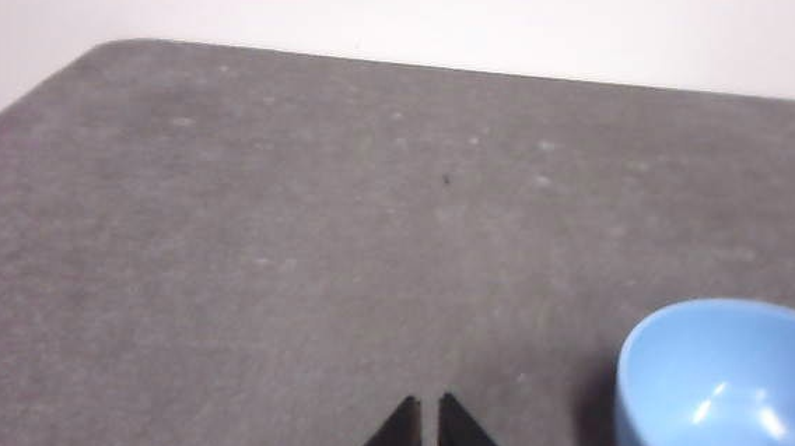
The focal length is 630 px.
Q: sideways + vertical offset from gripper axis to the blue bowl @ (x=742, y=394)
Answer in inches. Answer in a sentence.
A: It's 5.6 inches to the right and 3.5 inches down in the gripper's frame.
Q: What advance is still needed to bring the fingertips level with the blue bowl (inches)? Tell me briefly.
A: 5.8 inches in the pointing direction.
